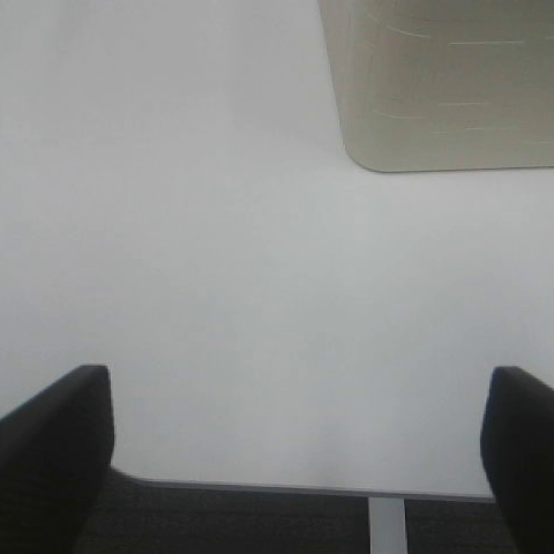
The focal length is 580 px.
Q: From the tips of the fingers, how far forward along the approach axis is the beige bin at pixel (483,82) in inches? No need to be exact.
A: Approx. 11 inches.
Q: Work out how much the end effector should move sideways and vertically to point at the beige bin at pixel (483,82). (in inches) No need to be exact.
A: 5 inches to the right; 2 inches up.
